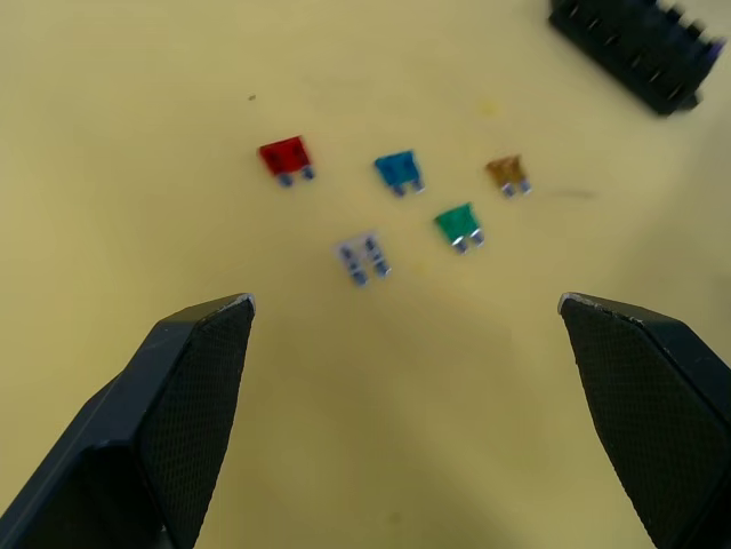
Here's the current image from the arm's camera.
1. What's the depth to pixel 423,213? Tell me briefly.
The estimated depth of pixel 423,213 from the camera is 0.191 m.
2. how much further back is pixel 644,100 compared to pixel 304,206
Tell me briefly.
From the viewpoint, pixel 644,100 is farther than pixel 304,206 by approximately 0.094 m.
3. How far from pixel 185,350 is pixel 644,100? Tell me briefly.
The 3D distance between pixel 644,100 and pixel 185,350 comes to 0.303 m.
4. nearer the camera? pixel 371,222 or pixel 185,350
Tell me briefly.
Pixel 371,222 and pixel 185,350 differ in depth, and the closer of them is pixel 185,350.
